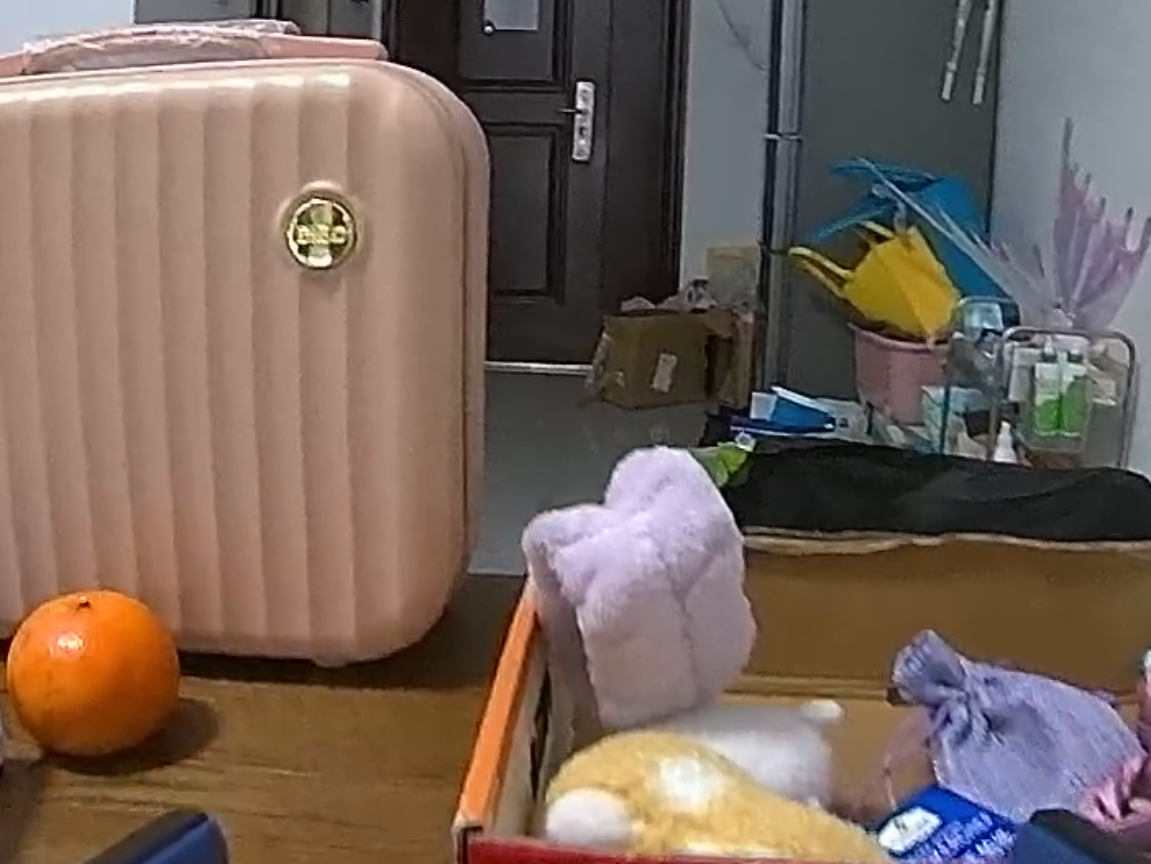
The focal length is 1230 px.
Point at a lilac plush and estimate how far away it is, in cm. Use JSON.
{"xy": [642, 572], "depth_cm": 31.9}
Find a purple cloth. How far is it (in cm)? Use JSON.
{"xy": [1017, 743], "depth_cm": 37.8}
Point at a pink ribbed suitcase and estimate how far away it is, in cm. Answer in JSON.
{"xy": [140, 321], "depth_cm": 42.6}
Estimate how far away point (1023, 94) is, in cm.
263.7
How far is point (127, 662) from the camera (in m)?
0.401
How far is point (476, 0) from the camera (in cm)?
444.7
